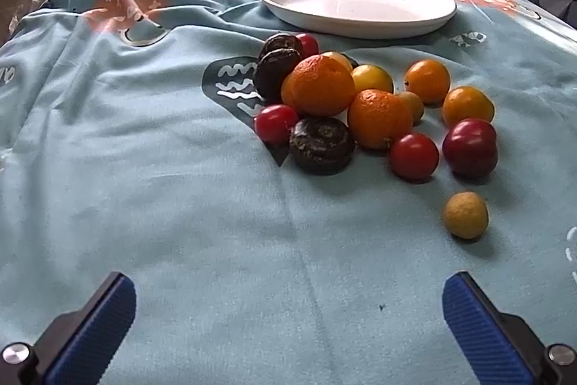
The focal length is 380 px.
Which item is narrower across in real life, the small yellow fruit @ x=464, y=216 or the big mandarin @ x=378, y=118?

small yellow fruit

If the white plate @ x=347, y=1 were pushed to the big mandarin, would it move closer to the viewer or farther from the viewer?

closer

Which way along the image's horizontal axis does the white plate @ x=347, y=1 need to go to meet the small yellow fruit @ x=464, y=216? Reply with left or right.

right

